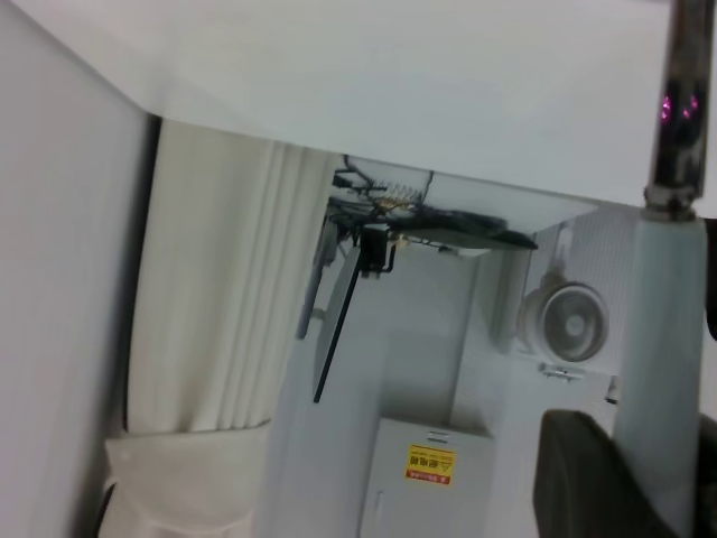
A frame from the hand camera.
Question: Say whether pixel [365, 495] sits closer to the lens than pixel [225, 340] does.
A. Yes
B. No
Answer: B

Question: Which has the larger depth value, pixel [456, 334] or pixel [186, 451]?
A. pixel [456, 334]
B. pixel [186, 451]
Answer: A

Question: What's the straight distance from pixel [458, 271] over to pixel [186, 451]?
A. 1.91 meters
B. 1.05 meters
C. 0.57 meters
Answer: A

